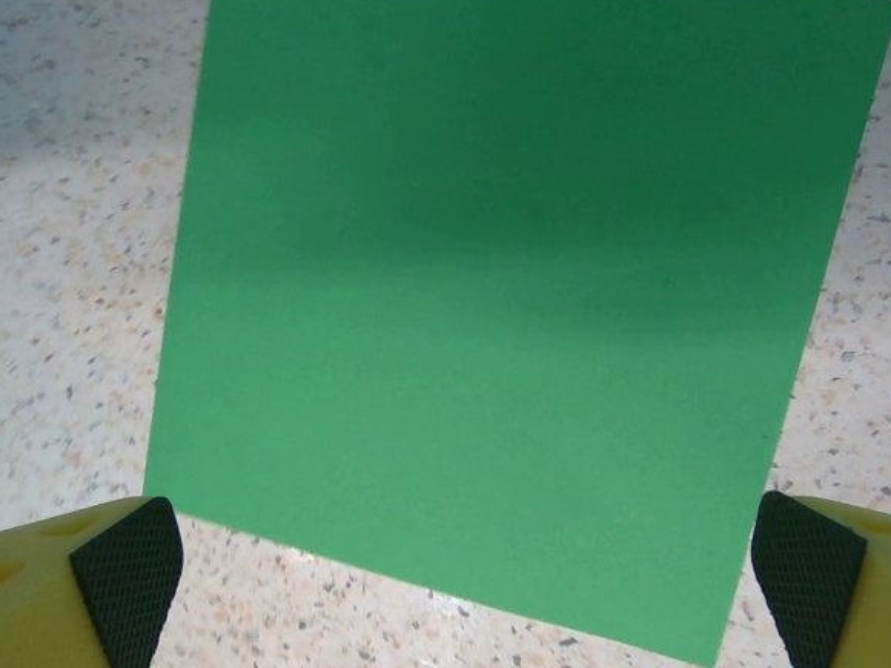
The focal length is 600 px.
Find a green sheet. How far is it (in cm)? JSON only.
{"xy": [512, 200], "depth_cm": 17.8}
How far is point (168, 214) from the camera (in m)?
0.199
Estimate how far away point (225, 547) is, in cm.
20.7
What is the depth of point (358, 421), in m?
0.194
